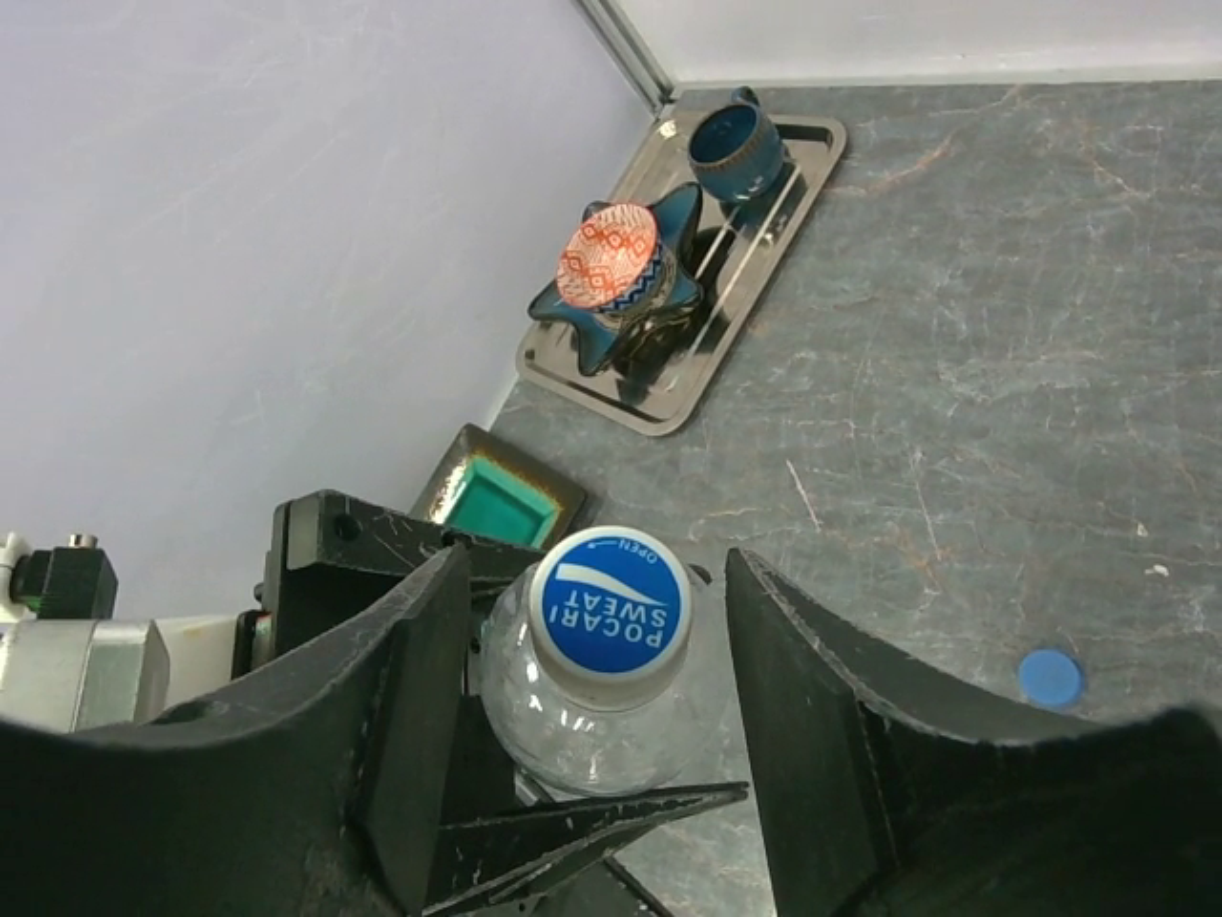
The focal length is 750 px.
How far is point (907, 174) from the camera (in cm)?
64.1
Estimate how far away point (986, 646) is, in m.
0.471
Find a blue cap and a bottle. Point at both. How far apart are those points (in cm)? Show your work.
Blue cap: pixel (608, 591), depth ≈ 13.2 cm
Bottle: pixel (604, 650), depth ≈ 12.9 cm
Offset across the image ≈ 1.0 cm
Depth offset = 13.2 − 12.9 = 0.3 cm
Distance = √(offset across the image² + depth offset²) = √(1.0² + 0.3²) = 1.0 cm
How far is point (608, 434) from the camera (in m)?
0.723
